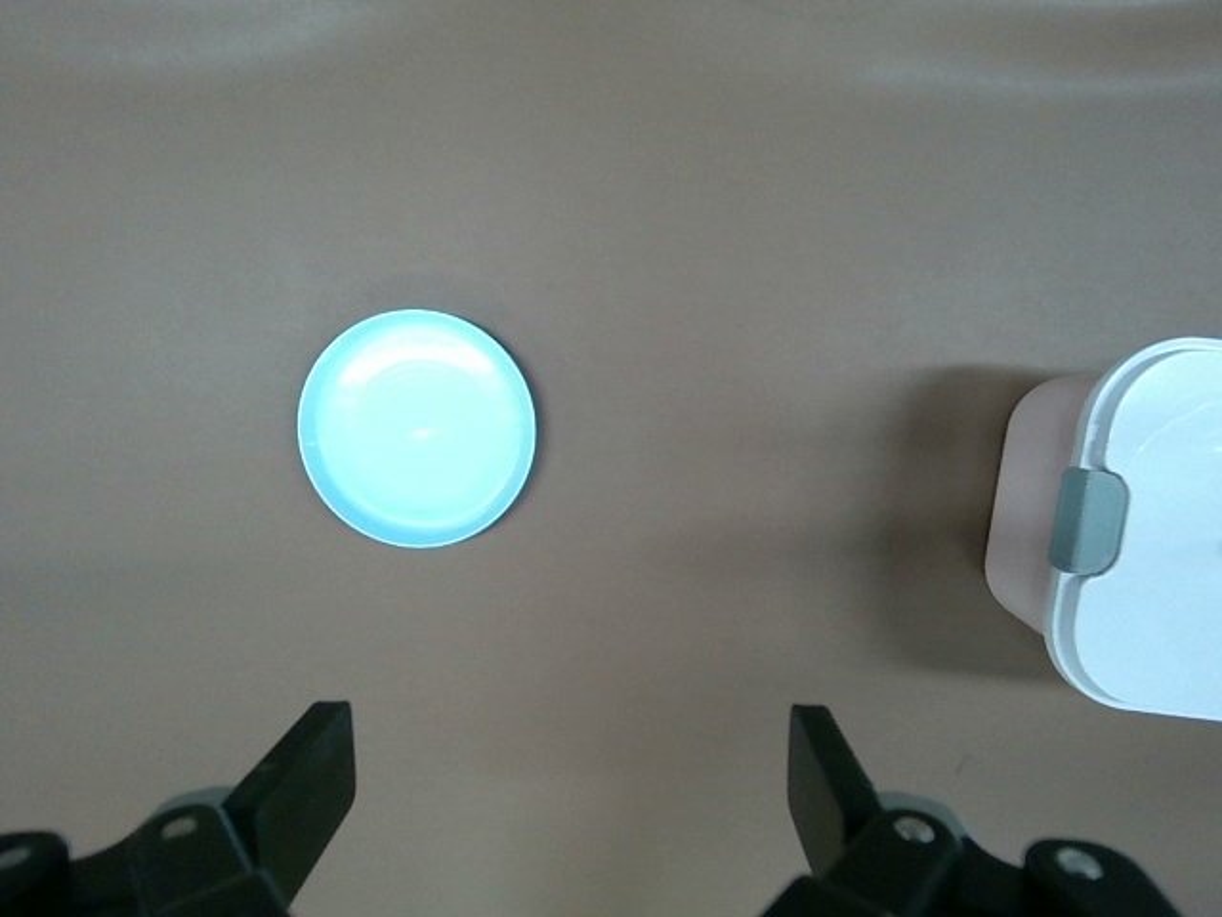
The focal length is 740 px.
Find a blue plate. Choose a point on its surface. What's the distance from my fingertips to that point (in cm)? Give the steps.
Where the fingertips would meet: at (570, 746), depth ≈ 16.4 cm
Blue plate: at (417, 411), depth ≈ 58.8 cm
Forward = object depth - fingertip depth = 58.8 - 16.4 = 42.4 cm
Right of the fingertips ≈ -14.8 cm
Down from the fingertips ≈ -10.6 cm
Straight-line distance = √(forward² + right² + down²) = √(42.4² + (-14.8)² + (-10.6)²) = 46.1 cm
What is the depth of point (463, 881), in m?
0.64
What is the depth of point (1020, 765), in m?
0.63
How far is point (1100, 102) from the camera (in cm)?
56.8
